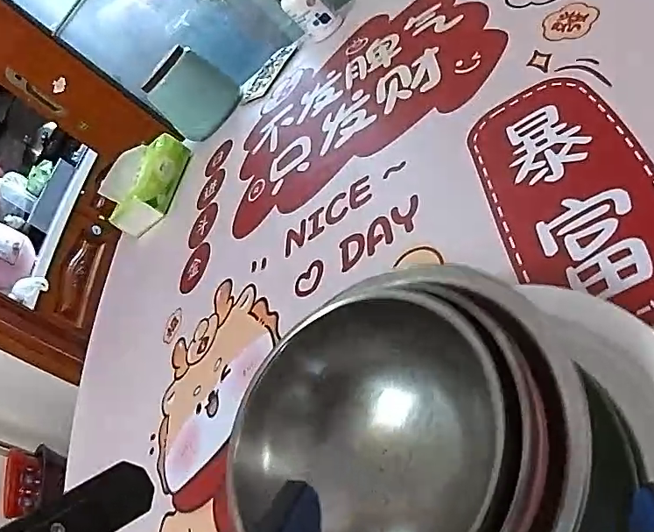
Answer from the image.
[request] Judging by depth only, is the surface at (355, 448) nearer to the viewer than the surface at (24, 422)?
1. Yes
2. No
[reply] 1. Yes
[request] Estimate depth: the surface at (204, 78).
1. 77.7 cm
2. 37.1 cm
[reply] 1. 77.7 cm
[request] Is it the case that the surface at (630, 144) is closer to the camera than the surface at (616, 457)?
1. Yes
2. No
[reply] 2. No
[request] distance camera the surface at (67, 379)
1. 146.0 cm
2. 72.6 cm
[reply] 1. 146.0 cm
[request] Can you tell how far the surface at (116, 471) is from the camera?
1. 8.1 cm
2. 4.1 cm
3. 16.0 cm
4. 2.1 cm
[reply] 3. 16.0 cm
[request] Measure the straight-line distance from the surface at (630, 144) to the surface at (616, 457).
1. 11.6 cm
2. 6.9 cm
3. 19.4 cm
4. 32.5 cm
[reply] 3. 19.4 cm
